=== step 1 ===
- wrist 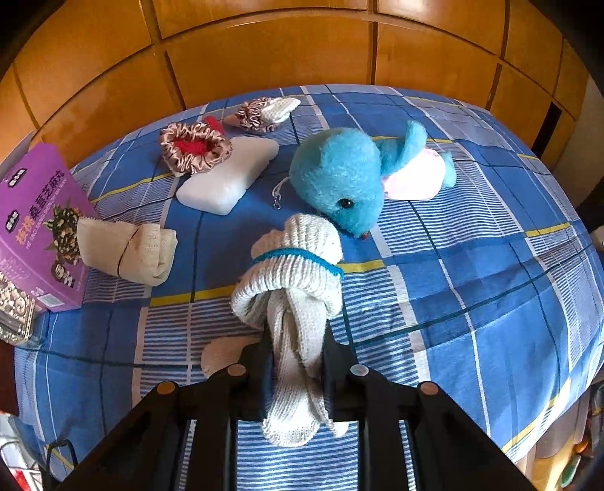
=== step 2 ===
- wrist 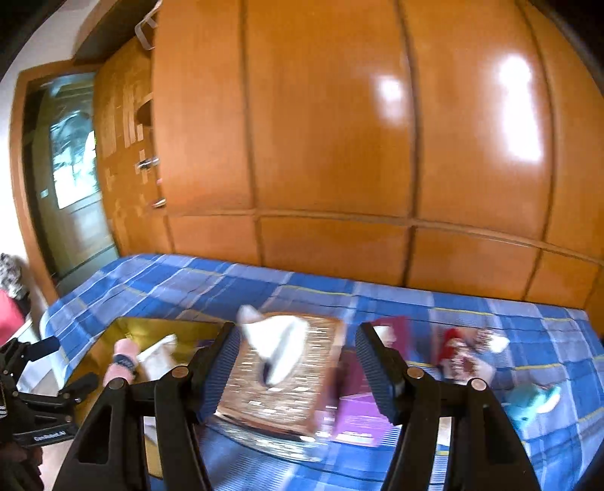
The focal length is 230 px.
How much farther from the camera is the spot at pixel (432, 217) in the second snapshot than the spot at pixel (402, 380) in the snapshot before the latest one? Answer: 0.333 meters
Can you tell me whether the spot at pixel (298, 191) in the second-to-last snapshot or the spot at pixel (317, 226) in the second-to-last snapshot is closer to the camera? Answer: the spot at pixel (317, 226) in the second-to-last snapshot
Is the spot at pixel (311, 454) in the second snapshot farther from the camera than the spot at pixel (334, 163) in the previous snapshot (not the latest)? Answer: yes
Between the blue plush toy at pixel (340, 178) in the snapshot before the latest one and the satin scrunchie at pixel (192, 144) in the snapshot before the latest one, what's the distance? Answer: 0.153 meters
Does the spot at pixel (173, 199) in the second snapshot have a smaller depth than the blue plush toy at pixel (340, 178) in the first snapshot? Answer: no
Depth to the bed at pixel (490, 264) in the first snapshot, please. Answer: 0.135 meters
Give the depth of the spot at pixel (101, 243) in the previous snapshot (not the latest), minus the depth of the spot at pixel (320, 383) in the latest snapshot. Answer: -0.065 meters
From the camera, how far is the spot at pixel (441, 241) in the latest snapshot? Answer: 0.452 meters
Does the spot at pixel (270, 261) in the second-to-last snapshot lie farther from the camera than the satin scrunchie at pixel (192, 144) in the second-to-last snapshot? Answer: no
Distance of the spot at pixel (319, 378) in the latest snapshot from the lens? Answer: 0.206 meters
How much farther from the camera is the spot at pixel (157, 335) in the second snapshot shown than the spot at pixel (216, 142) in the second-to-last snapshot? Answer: 0.208 meters
